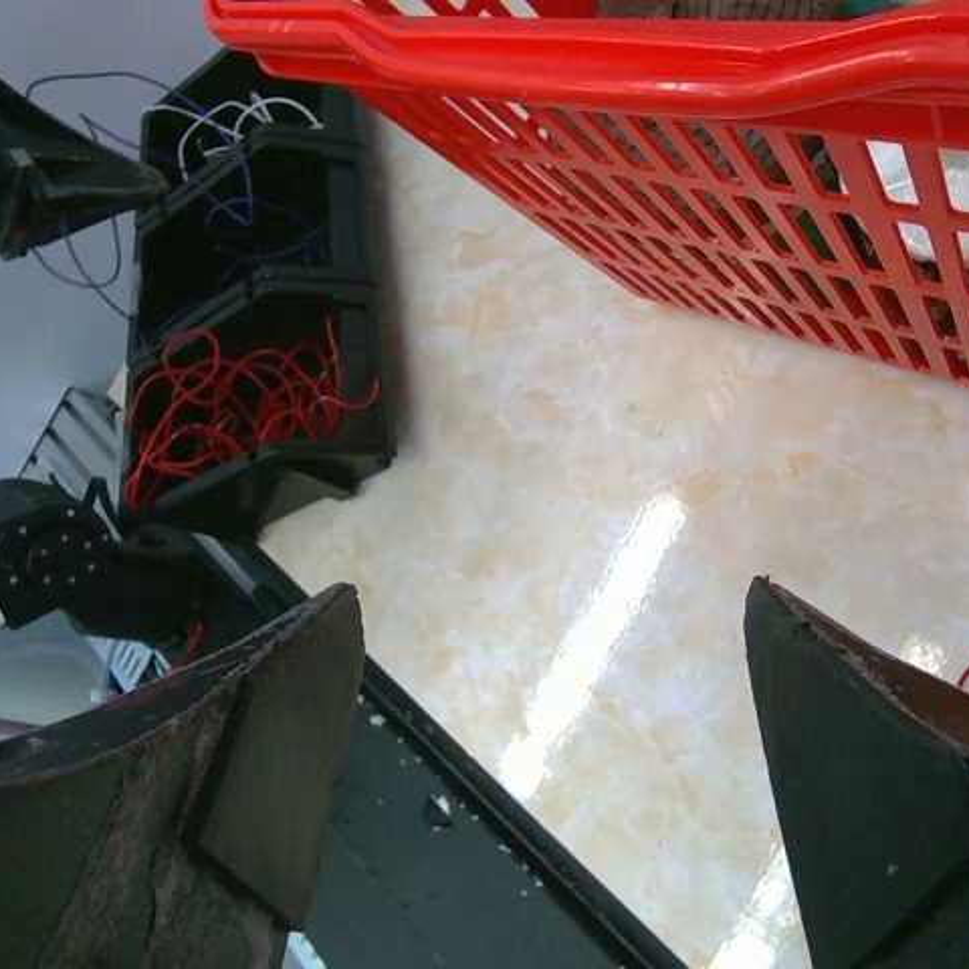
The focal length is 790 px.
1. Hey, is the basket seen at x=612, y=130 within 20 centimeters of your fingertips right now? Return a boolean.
true
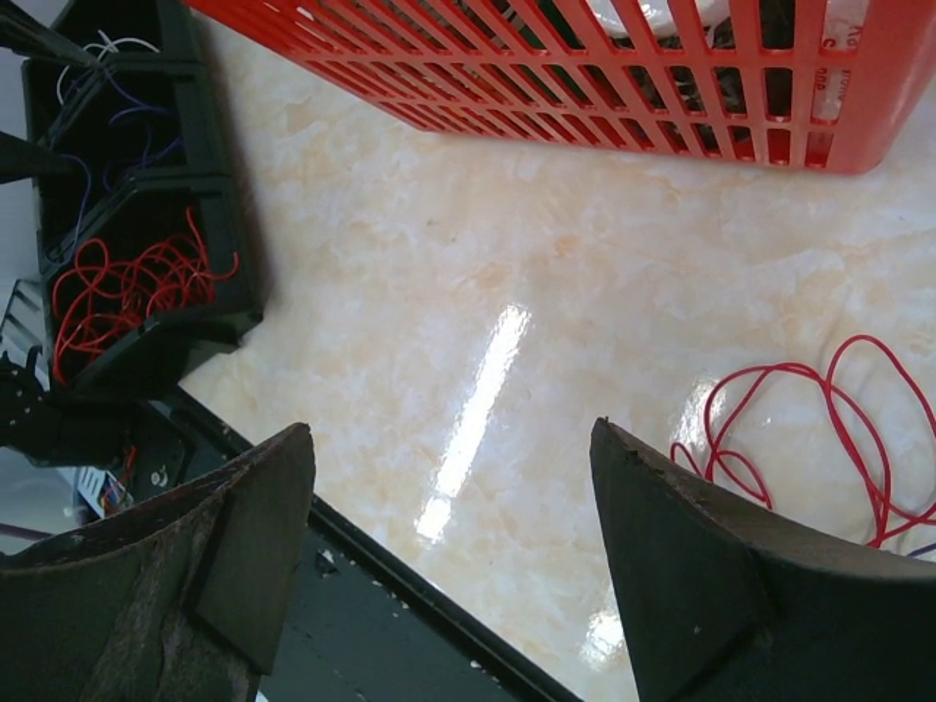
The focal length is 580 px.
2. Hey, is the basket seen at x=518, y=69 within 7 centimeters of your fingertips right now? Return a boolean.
false
